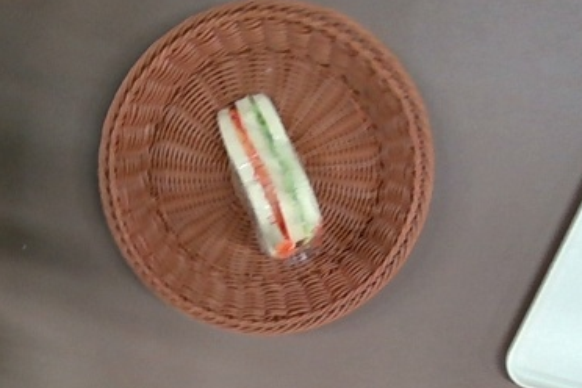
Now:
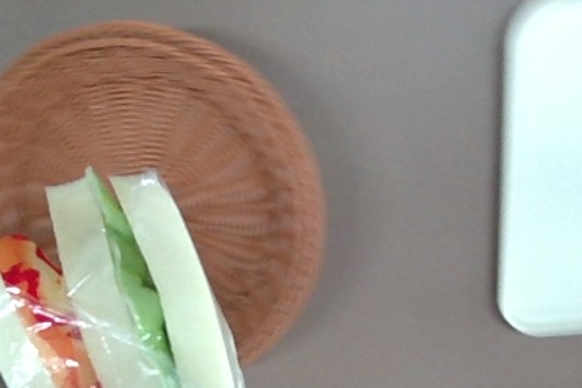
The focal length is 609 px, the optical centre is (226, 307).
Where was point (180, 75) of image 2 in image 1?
[353, 75]
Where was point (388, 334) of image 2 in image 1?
[411, 347]
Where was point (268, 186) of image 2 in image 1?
[377, 193]
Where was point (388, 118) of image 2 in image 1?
[489, 176]
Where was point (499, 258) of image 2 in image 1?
[521, 319]
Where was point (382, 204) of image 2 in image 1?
[453, 242]
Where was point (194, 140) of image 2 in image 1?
[335, 130]
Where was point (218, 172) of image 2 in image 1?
[342, 165]
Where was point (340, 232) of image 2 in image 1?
[411, 251]
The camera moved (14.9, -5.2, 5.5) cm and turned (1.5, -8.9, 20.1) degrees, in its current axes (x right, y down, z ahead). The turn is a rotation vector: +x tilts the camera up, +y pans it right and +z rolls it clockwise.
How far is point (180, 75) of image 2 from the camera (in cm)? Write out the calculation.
In image 1: (353, 75)
Lens distortion: small
Corrected for the turn = (353, 75) rotated by (-1.5, 8.9, -20.1) degrees = (363, 38)
Disparity in x = 363 - 180 = 183 px
Pixels from centre = 363 - 226 = 137 px
Depth = (focal length × move right - pixels from centre × move ahead) / disparity = (609 × 14.9 - 137 × 5.5) / 183 = (9074.1 - 753.5) / 183 = 8320.6 / 183 = 45.5 cm
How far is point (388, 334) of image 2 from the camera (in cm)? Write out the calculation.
In image 1: (411, 347)
Lens distortion: small
Corrected for the turn = (411, 347) rotated by (-1.5, 8.9, -20.1) degrees = (524, 278)
Disparity in x = 524 - 388 = 136 px
Pixels from centre = 524 - 226 = 298 px
Depth = (focal length × move right - pixels from centre × move ahead) / disparity = (609 × 14.9 - 298 × 5.5) / 136 = (9074.1 - 1639) / 136 = 7435.1 / 136 = 54.7 cm
